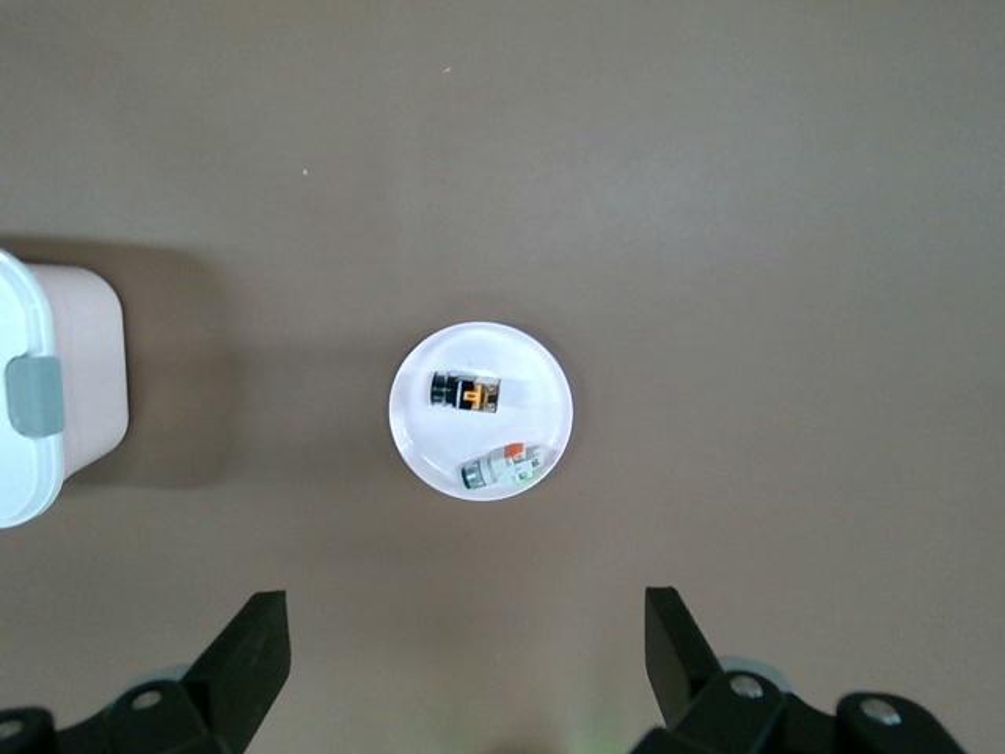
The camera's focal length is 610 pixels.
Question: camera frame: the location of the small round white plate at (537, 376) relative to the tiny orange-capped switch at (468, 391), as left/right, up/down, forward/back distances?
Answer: right 6.8cm, up 1.5cm and forward 2.3cm

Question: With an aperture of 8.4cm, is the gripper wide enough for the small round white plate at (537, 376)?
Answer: nope

